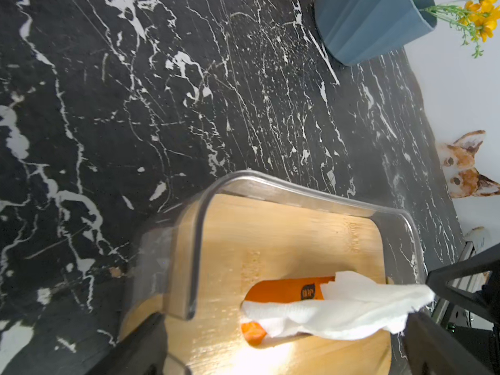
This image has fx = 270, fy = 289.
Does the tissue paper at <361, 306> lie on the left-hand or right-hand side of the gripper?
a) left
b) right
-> b
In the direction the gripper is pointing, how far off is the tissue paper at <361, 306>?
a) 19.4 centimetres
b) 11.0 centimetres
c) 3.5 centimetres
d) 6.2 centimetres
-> c
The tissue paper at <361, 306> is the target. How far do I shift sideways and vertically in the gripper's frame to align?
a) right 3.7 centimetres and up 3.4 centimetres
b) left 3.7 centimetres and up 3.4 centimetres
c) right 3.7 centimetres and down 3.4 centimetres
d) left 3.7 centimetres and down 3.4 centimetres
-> c
